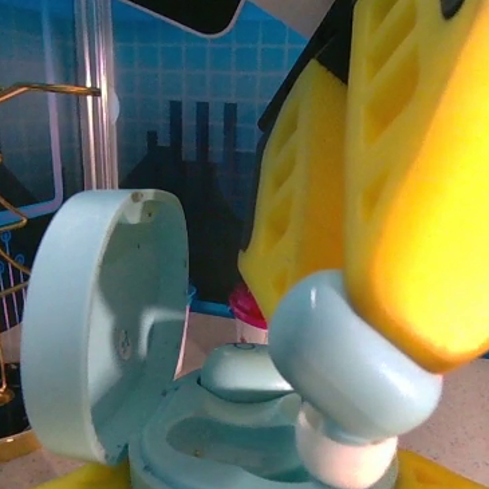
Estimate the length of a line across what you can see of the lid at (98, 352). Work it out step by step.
Actual size ≈ 3.5 cm
Endpoints: (84, 458), (122, 190)
Apparent size = √((122 - 84)² + (458 - 190)²) = 271 px
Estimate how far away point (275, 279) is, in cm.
7.9
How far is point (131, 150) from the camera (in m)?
0.802
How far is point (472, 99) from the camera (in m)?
0.050
